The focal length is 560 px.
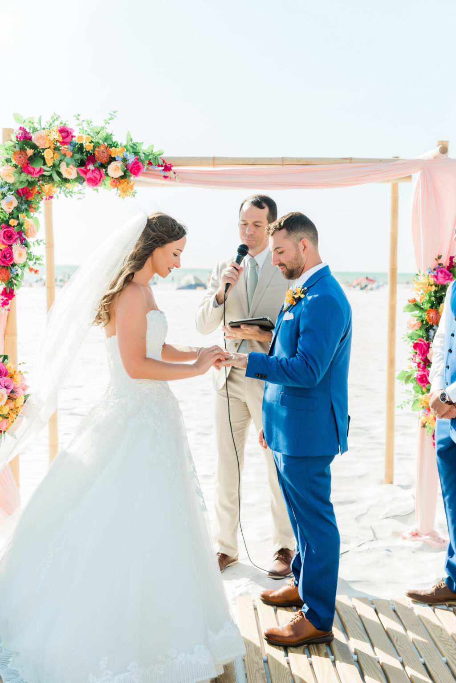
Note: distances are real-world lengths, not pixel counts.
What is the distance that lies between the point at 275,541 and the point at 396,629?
936 mm

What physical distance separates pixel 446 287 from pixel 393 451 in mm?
1667

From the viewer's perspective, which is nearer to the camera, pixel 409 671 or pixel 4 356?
pixel 409 671

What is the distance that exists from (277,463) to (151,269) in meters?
1.14

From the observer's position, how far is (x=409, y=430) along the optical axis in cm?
716

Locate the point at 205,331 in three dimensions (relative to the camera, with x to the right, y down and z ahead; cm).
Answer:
(-14, -6, 360)

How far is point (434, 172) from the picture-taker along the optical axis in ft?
12.7

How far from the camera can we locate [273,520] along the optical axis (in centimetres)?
359

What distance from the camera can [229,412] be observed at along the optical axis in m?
3.51

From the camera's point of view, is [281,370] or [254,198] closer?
[281,370]

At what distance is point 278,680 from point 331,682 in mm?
231

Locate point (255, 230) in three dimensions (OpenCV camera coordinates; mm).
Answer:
(174, -694, 3498)

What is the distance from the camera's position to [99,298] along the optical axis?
269cm

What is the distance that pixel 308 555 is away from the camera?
104 inches

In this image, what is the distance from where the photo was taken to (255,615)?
117 inches

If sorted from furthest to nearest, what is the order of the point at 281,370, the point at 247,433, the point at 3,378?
the point at 247,433 → the point at 3,378 → the point at 281,370

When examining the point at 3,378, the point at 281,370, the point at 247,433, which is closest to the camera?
the point at 281,370

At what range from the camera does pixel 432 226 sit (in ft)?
12.7

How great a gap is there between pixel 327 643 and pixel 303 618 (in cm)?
17

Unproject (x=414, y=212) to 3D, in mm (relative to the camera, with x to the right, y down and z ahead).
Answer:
(1318, -910, 3953)

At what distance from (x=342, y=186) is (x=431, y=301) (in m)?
1.04

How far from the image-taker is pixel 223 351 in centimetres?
287
